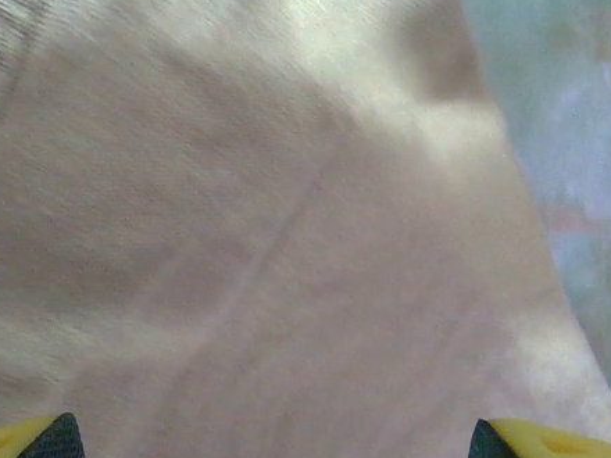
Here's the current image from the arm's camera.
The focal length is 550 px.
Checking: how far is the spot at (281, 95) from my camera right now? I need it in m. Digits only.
0.172
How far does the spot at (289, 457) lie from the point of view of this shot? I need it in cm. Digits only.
21.0
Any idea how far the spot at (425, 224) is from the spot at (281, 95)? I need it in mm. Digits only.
98
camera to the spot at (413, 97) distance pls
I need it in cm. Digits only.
21.2
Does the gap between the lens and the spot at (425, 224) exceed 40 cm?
No.
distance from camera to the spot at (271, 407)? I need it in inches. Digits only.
7.8
